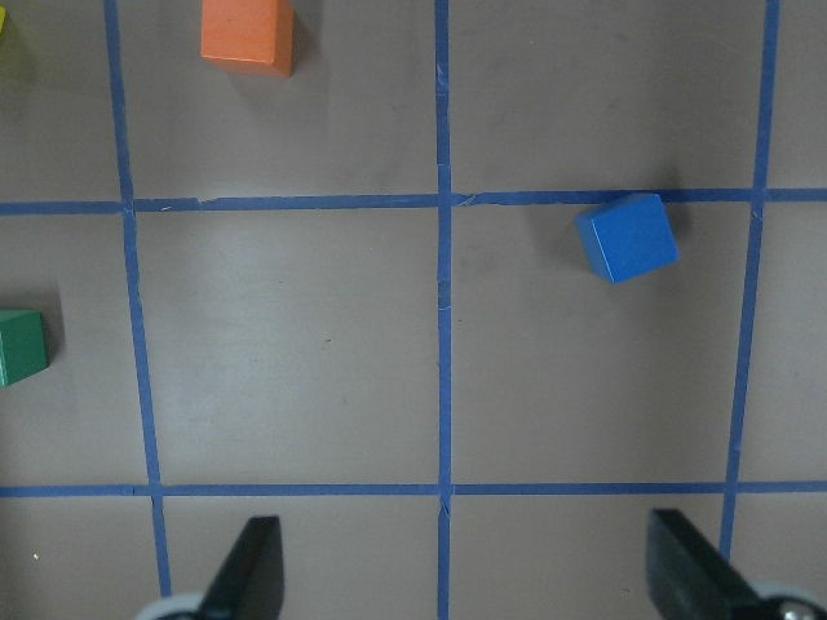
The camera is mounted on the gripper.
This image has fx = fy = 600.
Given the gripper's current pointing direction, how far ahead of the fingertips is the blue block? about 257 mm
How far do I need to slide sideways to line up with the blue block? 128 mm right
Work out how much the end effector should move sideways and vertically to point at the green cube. 316 mm left, 16 mm up
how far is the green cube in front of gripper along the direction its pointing about 295 mm
